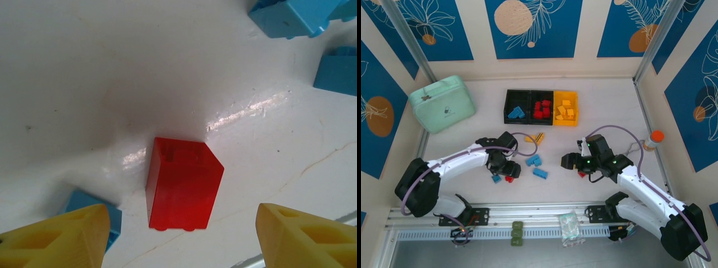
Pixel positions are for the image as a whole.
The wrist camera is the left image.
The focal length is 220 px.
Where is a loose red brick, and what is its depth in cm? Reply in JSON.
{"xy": [182, 184], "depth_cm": 10.5}
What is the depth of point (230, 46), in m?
0.117
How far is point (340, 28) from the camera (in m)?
0.125
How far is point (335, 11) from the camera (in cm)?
10.7
